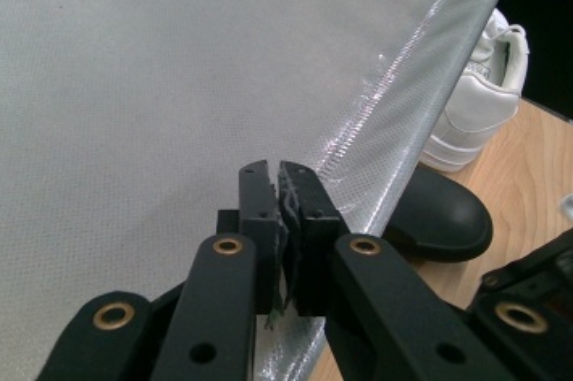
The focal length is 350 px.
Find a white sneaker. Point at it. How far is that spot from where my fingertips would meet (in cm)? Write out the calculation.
Where the fingertips would meet: pixel (270, 193), depth ≈ 11.2 cm
White sneaker: pixel (486, 99), depth ≈ 29.9 cm
Ahead = object depth − fingertip depth = 29.9 − 11.2 = 18.7 cm
Right of the fingertips ≈ 20.3 cm
Down from the fingertips ≈ -7.8 cm
Distance = √(ahead² + right² + down²) = √(18.7² + 20.3² + (-7.8)²) = 28.7 cm
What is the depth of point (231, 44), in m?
0.158
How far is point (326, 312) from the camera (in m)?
0.084
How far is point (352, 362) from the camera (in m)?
0.070
